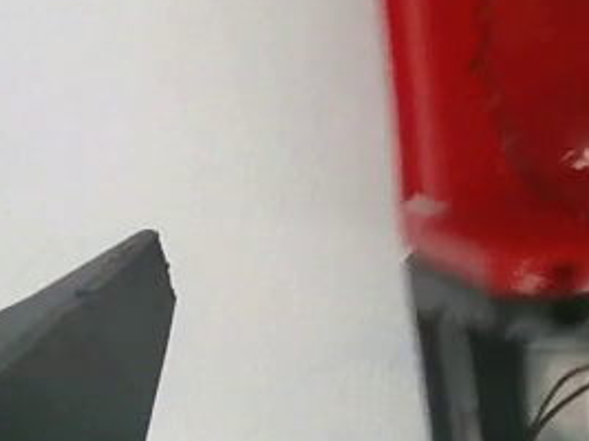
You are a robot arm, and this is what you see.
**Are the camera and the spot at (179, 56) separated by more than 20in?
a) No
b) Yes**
a)

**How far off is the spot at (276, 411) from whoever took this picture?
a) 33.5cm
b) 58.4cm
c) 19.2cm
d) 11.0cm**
a)

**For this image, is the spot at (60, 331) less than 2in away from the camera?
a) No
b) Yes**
a)

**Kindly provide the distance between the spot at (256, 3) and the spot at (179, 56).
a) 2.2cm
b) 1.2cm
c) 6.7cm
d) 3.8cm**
d)

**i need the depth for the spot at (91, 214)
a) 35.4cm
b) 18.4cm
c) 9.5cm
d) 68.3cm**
a)

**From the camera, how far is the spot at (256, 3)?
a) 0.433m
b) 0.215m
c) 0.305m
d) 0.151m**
c)

